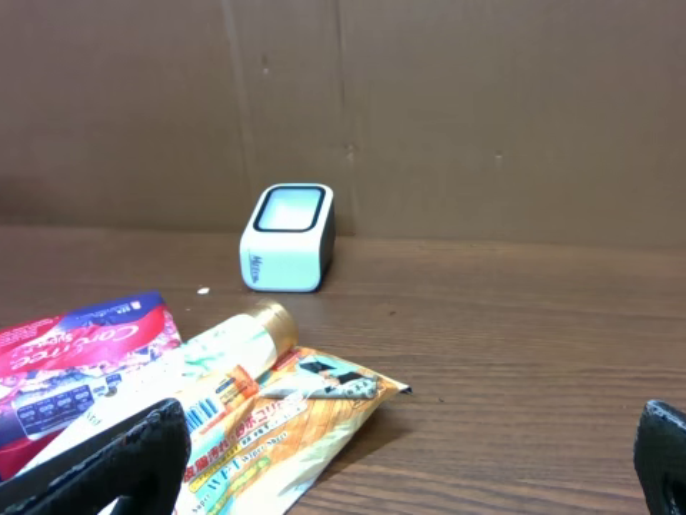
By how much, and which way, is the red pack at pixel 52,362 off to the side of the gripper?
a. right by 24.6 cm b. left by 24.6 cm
b. left by 24.6 cm

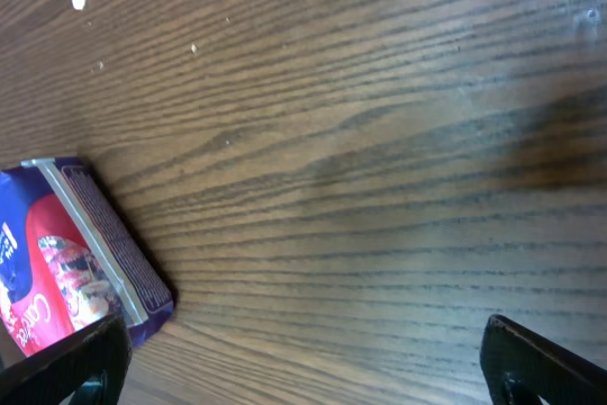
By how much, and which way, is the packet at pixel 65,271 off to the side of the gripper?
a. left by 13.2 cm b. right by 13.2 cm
a. left by 13.2 cm

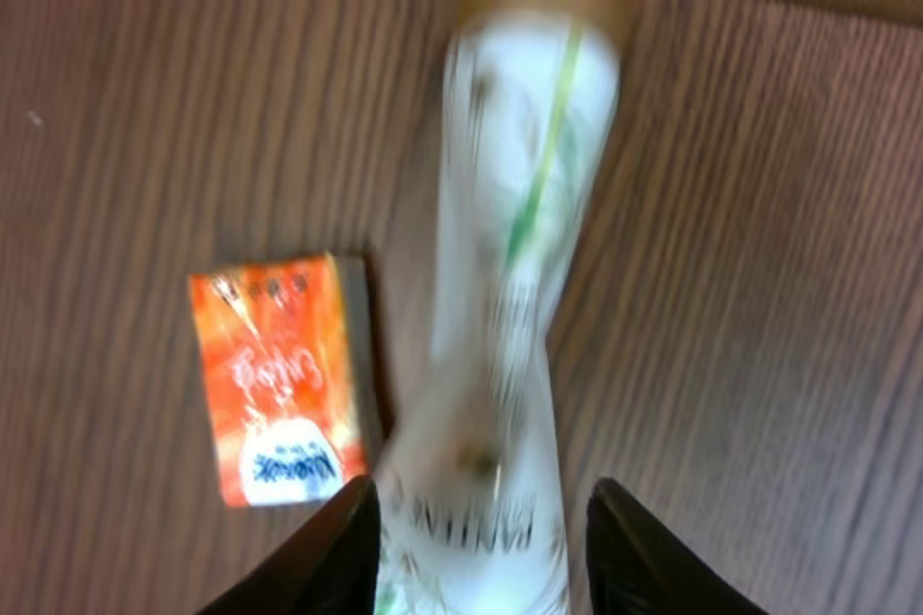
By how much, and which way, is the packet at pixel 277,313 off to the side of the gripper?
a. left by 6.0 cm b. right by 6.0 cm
a. left by 6.0 cm

